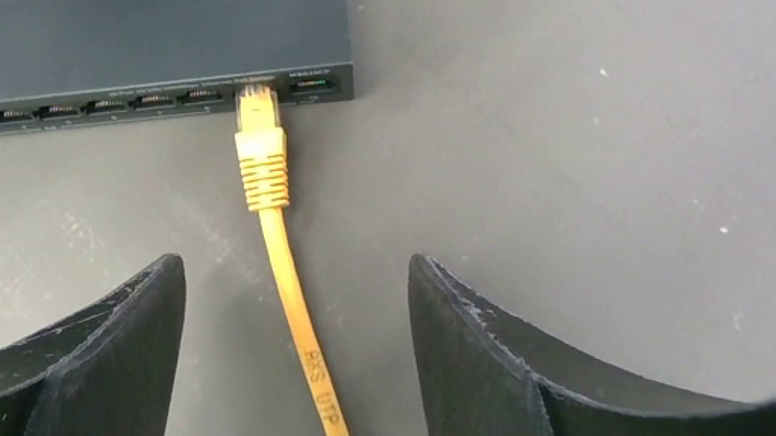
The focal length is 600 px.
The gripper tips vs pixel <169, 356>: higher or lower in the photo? The gripper tips are higher in the photo.
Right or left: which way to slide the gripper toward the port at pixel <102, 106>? Easy: left.
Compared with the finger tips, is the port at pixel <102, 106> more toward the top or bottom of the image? The port at pixel <102, 106> is closer to the top edge than the finger tips.
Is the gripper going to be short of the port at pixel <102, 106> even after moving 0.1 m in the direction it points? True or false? false
